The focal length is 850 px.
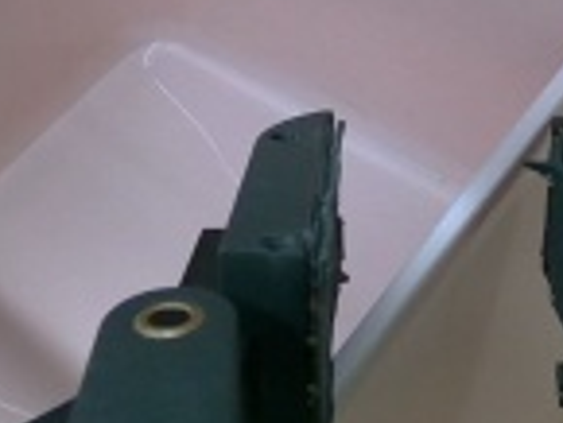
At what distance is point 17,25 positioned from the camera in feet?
0.934

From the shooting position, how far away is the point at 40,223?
0.954ft

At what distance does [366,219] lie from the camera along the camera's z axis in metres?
0.251

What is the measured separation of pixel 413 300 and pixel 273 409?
2.0 cm

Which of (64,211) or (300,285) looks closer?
(300,285)

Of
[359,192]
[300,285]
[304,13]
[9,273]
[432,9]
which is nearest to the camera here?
[300,285]

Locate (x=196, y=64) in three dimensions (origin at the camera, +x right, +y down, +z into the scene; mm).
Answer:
(-30, -53, 302)

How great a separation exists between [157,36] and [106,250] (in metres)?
0.083

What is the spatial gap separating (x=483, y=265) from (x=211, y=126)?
0.201 meters

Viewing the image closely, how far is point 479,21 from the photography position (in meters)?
0.181

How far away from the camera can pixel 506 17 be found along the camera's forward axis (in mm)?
172

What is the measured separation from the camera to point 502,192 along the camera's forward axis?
8.9 cm

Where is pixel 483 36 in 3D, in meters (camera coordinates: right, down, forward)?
(0.046, -0.039, 0.185)

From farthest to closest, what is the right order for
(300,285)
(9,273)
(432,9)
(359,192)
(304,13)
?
(9,273) > (359,192) > (304,13) > (432,9) > (300,285)

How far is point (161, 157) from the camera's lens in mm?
287

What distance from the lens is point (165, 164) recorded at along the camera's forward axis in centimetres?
28.5

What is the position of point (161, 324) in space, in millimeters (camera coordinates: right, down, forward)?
(-10, 9, 72)

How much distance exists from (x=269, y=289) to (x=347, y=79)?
18.2 centimetres

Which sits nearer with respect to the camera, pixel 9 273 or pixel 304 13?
pixel 304 13

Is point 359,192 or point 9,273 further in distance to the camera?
point 9,273

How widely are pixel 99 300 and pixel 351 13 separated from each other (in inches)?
4.65

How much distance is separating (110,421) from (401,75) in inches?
6.98

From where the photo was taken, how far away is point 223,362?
2.53 inches
